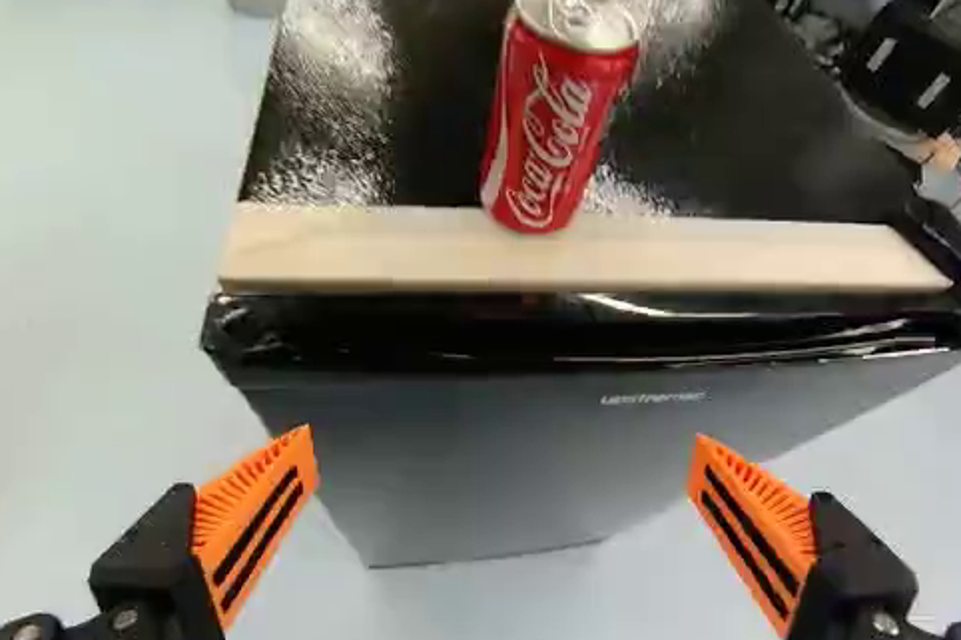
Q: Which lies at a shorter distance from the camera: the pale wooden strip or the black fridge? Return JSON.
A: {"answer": "pale wooden strip"}
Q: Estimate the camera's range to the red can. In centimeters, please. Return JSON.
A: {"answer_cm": 20.5}
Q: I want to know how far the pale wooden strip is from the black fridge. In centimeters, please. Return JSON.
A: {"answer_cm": 16.8}
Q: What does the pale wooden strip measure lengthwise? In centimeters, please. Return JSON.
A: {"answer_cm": 42.5}
